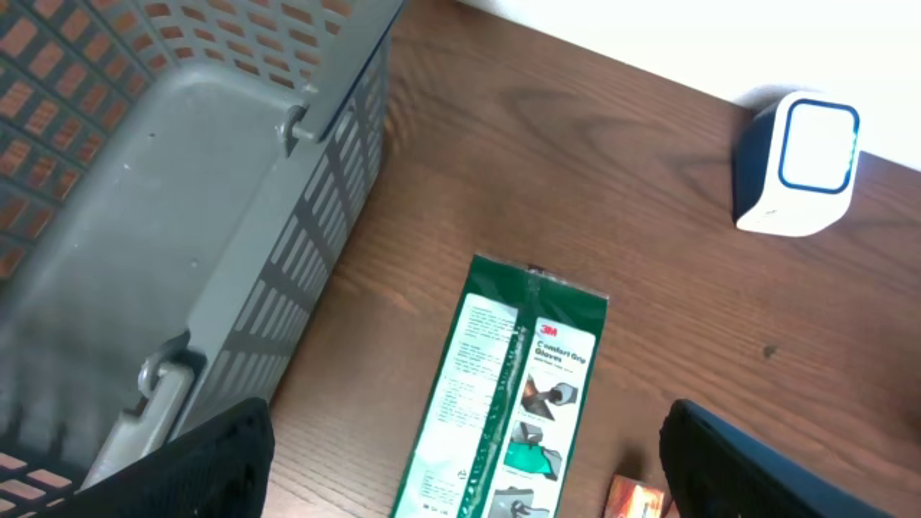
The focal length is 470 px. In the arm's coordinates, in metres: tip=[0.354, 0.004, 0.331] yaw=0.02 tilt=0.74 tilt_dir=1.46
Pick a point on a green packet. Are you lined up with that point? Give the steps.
Green packet: at (491, 455)
Spot straight below the gripper: (417, 400)
Gap right in the image ≈ 0.065 m
Gap up in the image ≈ -0.045 m
Image right, in the arm's axes = (cos(yaw), sin(yaw)) = (cos(0.02), sin(0.02)) = (1.000, 0.020)
Image up, in the arm's axes = (-sin(yaw), cos(yaw)) = (-0.020, 1.000)
Move = gap right × image right + gap up × image up = 0.065 × (1.000, 0.020) + (-0.045) × (-0.020, 1.000) = (0.066, -0.044) m
New position = tip + move = (0.354, 0.004) + (0.066, -0.044) = (0.420, -0.040) m
Distance to move = √(0.066² + (-0.044)²) = 0.079 m
Lined up (within 0.02 m)? 0.079 ≥ 0.02, so no
